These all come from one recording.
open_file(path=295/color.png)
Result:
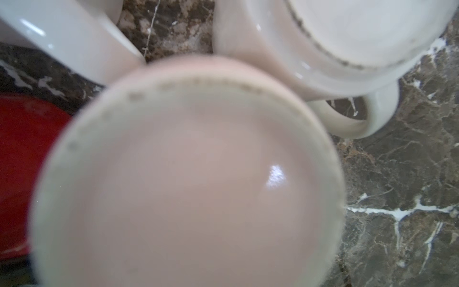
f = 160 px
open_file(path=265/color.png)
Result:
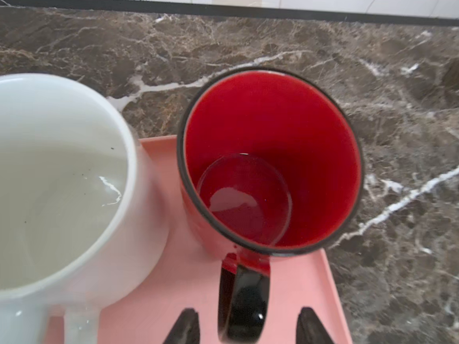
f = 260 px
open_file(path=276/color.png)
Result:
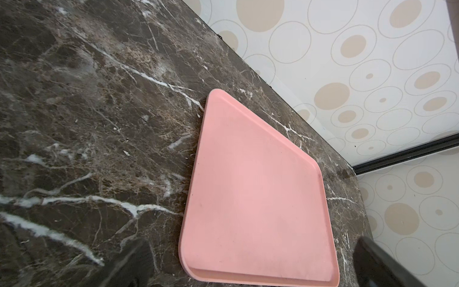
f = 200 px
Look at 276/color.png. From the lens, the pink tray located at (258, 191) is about 35.0 cm away.
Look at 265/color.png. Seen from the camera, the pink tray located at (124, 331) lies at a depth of 15.9 cm.
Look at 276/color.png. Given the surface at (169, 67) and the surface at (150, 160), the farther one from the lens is the surface at (169, 67).
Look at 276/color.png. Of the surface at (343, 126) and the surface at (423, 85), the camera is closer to the surface at (423, 85).
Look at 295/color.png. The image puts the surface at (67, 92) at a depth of 10.6 cm.
